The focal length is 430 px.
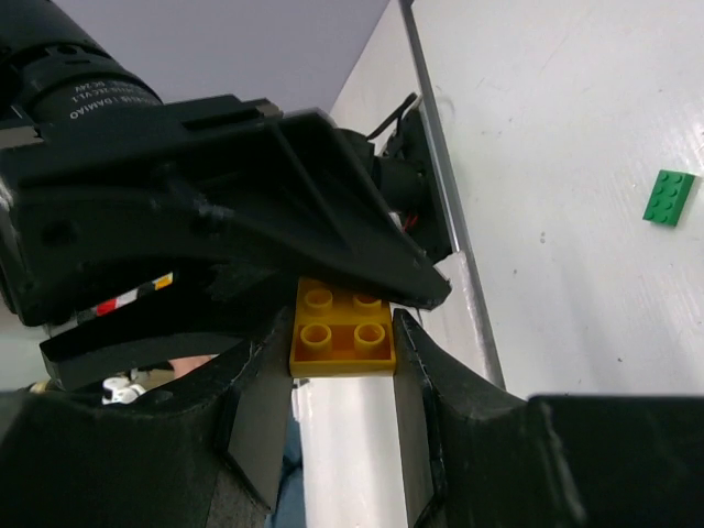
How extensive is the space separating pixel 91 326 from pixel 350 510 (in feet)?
2.095

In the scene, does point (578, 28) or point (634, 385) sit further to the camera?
point (578, 28)

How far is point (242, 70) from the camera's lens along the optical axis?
2.264 ft

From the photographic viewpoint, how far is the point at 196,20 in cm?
60.0

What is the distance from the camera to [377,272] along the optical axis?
13.5cm

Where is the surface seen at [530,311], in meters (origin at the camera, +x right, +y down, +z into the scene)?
(0.141, 0.042, 0.359)

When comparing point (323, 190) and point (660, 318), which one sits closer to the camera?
point (323, 190)

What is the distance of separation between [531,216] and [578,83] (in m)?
0.107

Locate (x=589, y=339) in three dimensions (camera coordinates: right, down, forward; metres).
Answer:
(0.164, 0.056, 0.308)

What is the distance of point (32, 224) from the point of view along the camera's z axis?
0.091 m

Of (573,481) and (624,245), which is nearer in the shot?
(573,481)

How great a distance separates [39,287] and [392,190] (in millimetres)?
387

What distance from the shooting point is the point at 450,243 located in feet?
1.474

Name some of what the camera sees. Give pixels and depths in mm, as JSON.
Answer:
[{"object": "orange brick", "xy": [342, 331], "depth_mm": 134}]

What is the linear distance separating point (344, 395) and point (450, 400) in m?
0.663

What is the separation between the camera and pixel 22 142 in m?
0.099

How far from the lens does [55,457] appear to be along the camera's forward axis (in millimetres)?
36

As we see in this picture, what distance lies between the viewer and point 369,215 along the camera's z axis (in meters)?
0.150
